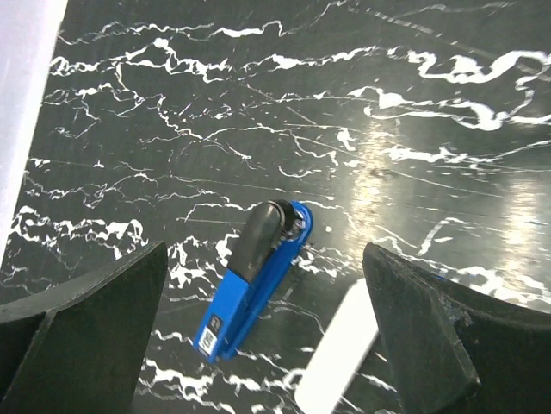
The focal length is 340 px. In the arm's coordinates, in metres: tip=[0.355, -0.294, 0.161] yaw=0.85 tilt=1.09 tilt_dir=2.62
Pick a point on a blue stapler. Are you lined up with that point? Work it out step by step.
Blue stapler: pixel (276, 230)
Going straight down, the gripper lands at: (328, 261)
Offset right in the picture ≈ -0.026 m
Offset up in the picture ≈ 0.021 m
Picture right, in the arm's axes = (cos(yaw), sin(yaw)) = (cos(0.85), sin(0.85)) = (0.660, 0.751)
Picture up, in the arm's axes = (-sin(yaw), cos(yaw)) = (-0.751, 0.660)
Move = offset right × picture right + offset up × picture up = -0.026 × (0.660, 0.751) + 0.021 × (-0.751, 0.660) = (-0.033, -0.006) m
Target = tip + move = (0.355, -0.294) + (-0.033, -0.006) = (0.322, -0.300) m
Distance to move = √((-0.033)² + (-0.006)²) = 0.034 m
Lined up (within 0.02 m)? 0.034 ≥ 0.02, so no
